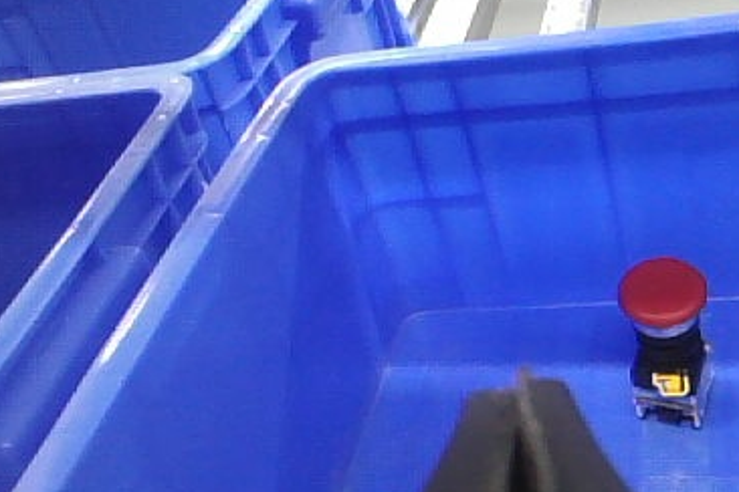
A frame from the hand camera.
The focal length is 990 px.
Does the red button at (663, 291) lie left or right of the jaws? right
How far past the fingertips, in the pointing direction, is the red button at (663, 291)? ~0.289 m
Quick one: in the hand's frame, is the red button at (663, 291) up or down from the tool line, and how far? down: 0.121 m
